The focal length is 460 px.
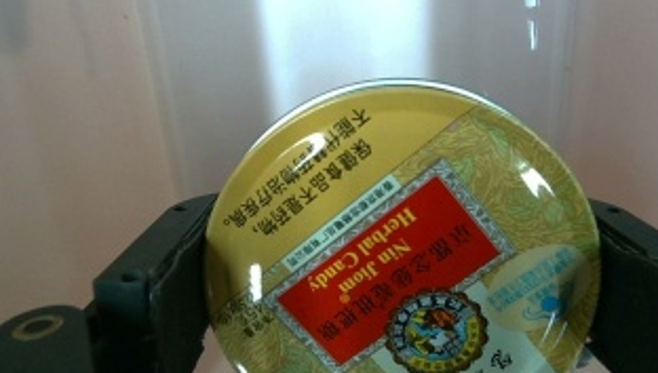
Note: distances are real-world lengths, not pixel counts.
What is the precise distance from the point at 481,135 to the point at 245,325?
0.048 m

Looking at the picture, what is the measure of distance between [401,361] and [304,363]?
1.6 cm

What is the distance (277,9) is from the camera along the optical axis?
0.493ft

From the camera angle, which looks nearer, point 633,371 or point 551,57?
point 633,371

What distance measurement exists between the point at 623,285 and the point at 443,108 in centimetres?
3.8

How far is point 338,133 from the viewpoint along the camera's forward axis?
2.67 inches

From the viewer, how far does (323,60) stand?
155 mm

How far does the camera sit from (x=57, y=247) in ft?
0.579

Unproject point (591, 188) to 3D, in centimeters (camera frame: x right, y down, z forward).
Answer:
(10.0, 0.1, 17.1)

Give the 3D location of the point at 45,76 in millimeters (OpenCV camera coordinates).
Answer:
(-94, -37, 156)

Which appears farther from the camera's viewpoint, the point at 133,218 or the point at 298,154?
the point at 133,218

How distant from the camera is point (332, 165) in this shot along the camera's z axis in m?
0.069

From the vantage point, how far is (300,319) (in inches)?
2.91

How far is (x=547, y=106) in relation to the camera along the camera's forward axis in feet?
0.521

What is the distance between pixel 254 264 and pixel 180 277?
11mm

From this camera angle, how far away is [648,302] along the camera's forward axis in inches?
2.38

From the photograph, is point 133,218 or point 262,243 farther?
point 133,218
